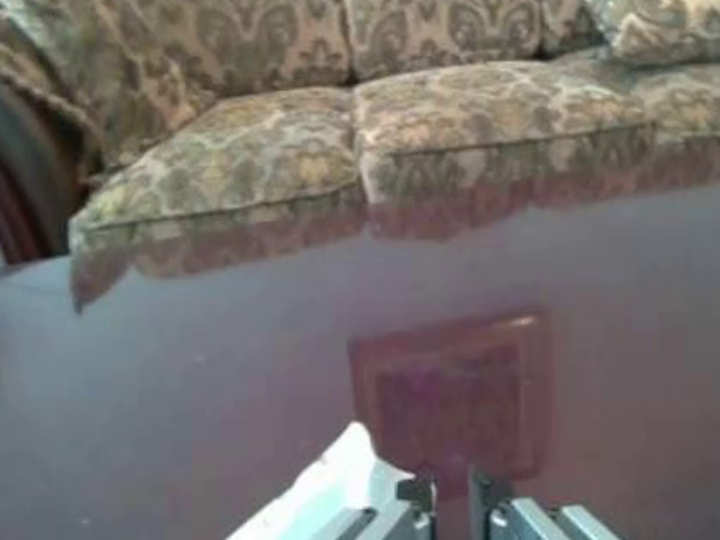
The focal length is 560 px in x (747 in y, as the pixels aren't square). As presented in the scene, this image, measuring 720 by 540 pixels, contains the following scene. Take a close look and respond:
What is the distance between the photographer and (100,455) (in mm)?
385

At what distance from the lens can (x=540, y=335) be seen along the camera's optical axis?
415mm

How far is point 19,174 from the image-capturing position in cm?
103.2

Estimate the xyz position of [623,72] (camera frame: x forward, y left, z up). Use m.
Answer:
(1.224, -0.599, 0.336)

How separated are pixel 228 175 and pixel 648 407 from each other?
82.7 cm

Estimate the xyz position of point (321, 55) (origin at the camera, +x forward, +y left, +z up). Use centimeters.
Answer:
(151.3, 9.5, 42.3)

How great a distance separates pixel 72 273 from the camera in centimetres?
63.2

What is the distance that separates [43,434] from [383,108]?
871mm

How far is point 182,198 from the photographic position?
3.324ft

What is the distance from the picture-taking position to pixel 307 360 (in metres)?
0.438

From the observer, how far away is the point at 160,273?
0.603 metres

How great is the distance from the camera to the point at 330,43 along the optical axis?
151.1 cm

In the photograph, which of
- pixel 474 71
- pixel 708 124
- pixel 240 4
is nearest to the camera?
pixel 708 124

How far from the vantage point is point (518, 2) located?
1.497 metres

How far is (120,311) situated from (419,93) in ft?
2.680

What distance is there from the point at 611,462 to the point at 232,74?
1.365 m

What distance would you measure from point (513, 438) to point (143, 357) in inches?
12.18

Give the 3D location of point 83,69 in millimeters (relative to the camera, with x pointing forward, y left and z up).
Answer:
(1103, 508, 277)

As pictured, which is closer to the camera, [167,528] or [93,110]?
[167,528]

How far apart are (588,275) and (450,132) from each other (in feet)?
1.845

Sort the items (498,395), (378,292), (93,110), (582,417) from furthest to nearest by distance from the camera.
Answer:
(93,110)
(378,292)
(498,395)
(582,417)

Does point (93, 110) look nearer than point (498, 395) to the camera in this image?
No

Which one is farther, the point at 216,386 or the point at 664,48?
the point at 664,48
